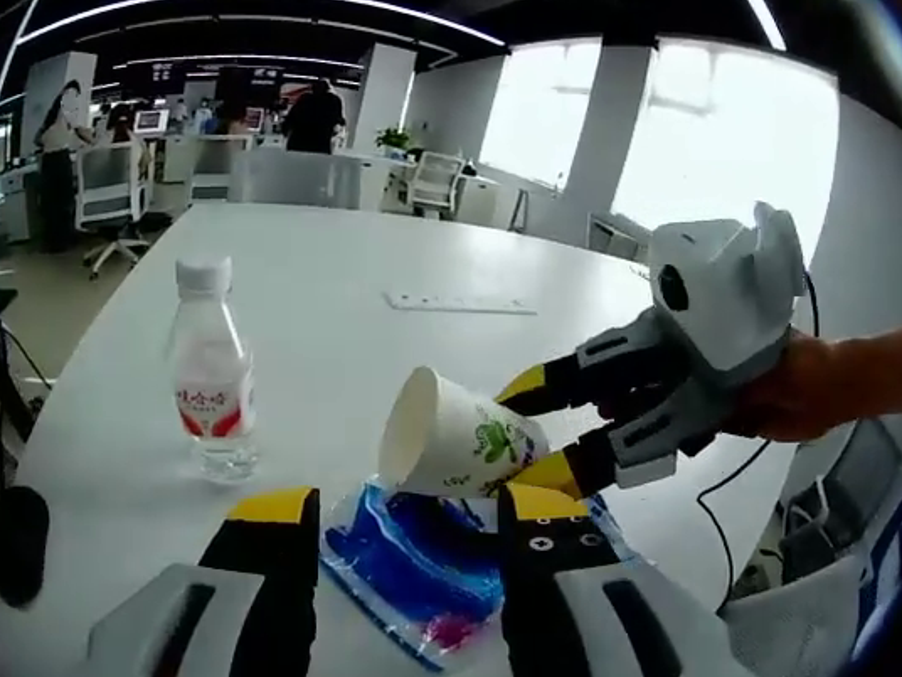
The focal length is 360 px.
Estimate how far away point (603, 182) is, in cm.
257.9
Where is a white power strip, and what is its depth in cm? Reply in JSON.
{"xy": [408, 302], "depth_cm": 56.7}
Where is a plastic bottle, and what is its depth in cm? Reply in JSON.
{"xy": [209, 354], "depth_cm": 17.5}
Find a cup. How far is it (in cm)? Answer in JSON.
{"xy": [453, 445], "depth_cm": 16.0}
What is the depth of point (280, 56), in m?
4.22
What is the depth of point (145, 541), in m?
0.17
